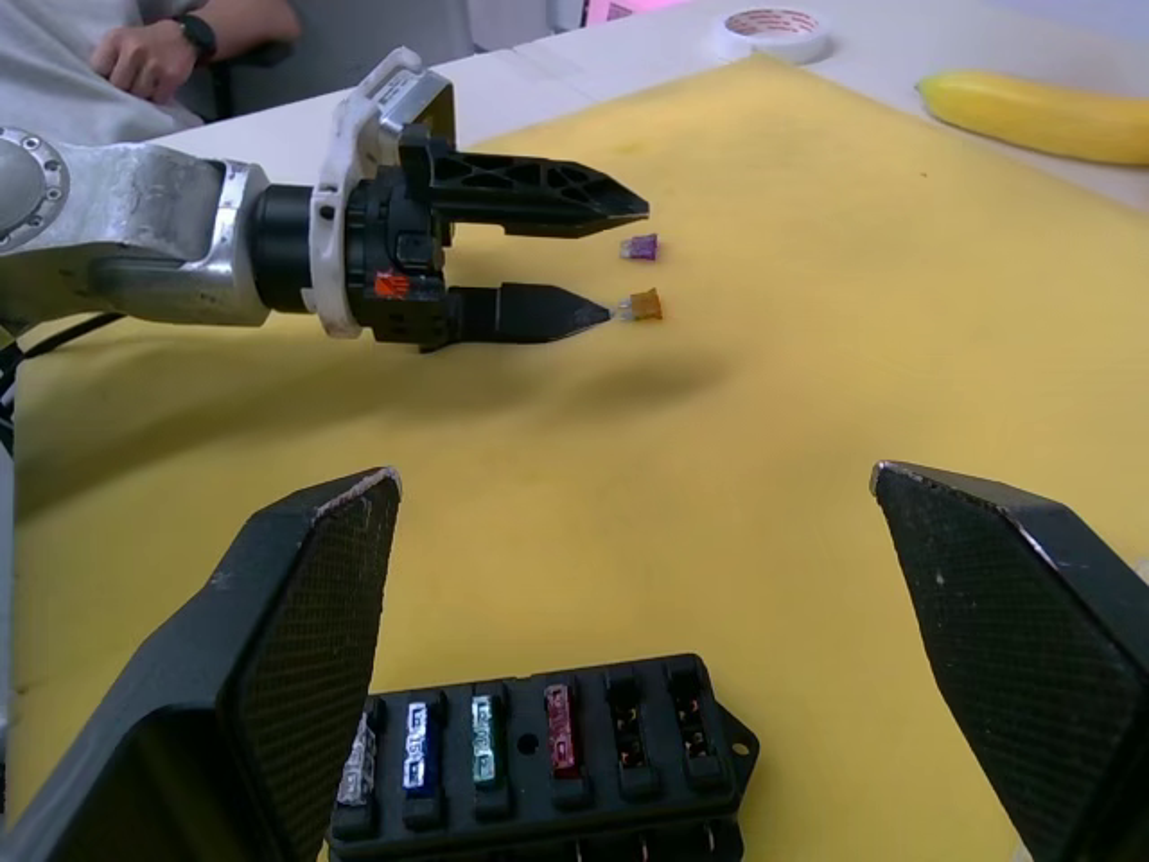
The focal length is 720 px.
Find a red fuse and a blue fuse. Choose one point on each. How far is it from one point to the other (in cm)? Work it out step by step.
Red fuse: at (561, 717), depth ≈ 17.3 cm
Blue fuse: at (424, 735), depth ≈ 17.0 cm
Gap across the image ≈ 3.3 cm
Depth gap = 17.3 - 17.0 = 0.3 cm
Straight-line distance = √(gap across the image² + depth gap²) = √(3.3² + 0.3²) = 3.3 cm
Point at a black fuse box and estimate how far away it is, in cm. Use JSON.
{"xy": [613, 762], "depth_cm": 17.0}
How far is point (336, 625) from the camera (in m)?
0.077
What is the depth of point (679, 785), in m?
0.166
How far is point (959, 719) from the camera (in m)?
0.083
